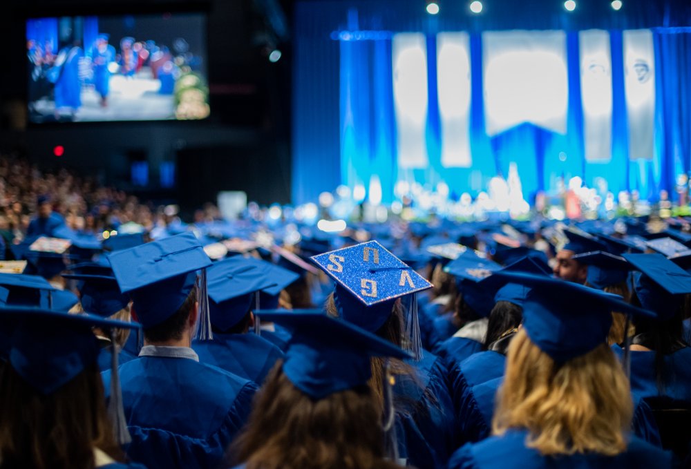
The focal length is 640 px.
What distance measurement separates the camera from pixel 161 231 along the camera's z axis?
25.6 feet

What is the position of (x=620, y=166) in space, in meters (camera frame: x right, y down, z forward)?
(8.47, -2.11, 19.77)

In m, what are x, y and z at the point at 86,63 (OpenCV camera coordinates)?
(-7.15, -4.70, 17.66)

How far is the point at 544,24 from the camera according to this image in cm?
1942

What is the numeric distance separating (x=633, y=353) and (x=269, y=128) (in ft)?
59.3

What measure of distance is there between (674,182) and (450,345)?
19.1 metres

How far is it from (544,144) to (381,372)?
19061 mm

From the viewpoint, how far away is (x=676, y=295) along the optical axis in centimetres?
261

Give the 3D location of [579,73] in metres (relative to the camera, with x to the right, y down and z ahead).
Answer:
(7.18, -4.95, 19.69)

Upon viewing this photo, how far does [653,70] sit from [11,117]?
19739mm

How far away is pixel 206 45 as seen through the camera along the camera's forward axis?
18.6 metres

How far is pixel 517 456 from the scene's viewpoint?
142 cm

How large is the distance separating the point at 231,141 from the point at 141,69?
346 cm

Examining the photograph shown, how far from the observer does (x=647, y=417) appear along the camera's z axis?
6.66 ft

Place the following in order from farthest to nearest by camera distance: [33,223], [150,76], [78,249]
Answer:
[150,76] → [33,223] → [78,249]

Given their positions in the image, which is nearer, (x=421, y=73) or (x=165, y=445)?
(x=165, y=445)

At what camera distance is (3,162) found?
52.3ft

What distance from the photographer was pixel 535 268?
10.3 feet

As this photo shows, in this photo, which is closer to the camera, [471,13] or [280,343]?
[280,343]

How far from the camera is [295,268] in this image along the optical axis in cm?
422

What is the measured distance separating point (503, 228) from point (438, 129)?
11737mm

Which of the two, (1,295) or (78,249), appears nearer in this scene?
(1,295)

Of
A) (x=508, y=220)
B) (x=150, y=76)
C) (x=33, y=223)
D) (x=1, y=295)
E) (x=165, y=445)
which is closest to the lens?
(x=165, y=445)
